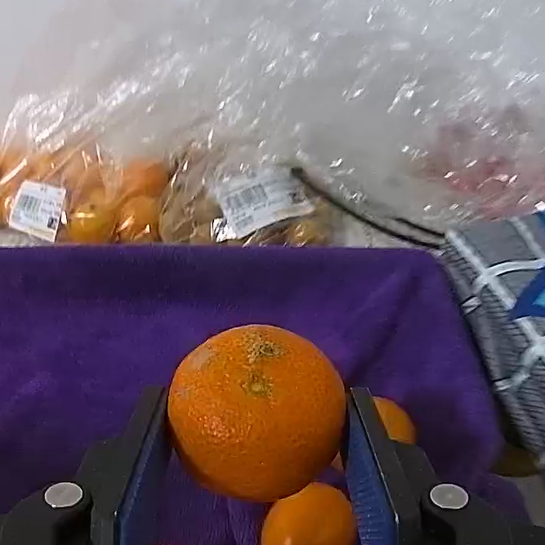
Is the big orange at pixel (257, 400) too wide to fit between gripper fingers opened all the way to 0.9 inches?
Yes
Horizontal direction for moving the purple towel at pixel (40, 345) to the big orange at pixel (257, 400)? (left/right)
Right
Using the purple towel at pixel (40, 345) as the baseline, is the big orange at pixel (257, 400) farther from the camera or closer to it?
Closer
